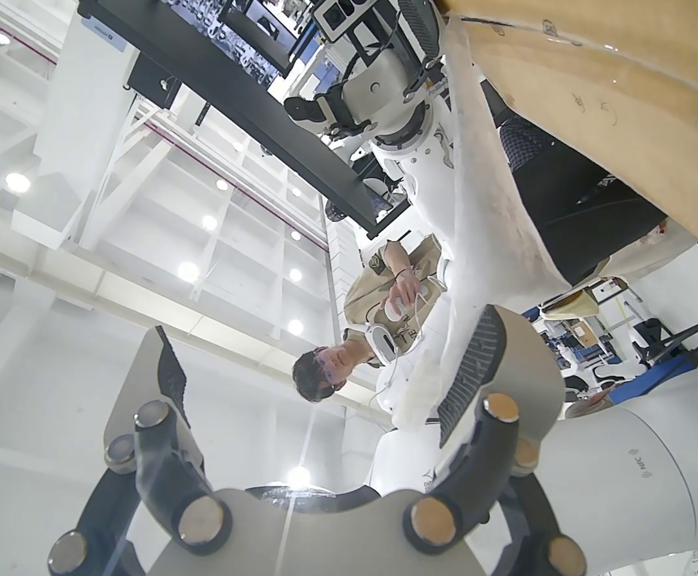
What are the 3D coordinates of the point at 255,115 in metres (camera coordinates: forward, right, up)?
(0.711, -0.221, 0.397)

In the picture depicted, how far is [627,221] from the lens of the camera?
0.715 m

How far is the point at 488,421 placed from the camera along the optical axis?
0.236ft

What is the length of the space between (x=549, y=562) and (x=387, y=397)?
57.5 cm

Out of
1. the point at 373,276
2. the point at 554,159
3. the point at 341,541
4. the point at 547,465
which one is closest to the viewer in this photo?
the point at 341,541

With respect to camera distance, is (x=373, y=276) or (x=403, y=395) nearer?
(x=403, y=395)

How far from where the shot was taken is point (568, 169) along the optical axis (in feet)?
2.473

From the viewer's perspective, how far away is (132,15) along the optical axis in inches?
23.26

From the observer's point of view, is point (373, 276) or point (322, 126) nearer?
point (322, 126)

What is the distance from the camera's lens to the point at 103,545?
56 millimetres

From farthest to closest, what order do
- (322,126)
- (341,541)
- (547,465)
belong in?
(547,465)
(322,126)
(341,541)

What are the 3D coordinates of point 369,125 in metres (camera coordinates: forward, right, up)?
(0.297, 0.019, 0.152)

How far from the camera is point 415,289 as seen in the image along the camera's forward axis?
0.908m

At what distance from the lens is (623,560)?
1.170 feet

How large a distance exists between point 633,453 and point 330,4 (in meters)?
0.625

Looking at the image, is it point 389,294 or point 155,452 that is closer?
point 155,452

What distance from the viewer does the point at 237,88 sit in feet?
2.423

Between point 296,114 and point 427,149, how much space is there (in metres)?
0.191

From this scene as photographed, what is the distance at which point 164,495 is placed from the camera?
5.8 centimetres

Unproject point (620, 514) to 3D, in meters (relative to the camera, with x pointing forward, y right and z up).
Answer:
(0.362, 0.340, -0.283)

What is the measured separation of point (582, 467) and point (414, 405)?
0.254 m

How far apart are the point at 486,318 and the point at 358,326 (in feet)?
3.159

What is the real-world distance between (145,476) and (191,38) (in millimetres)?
1018
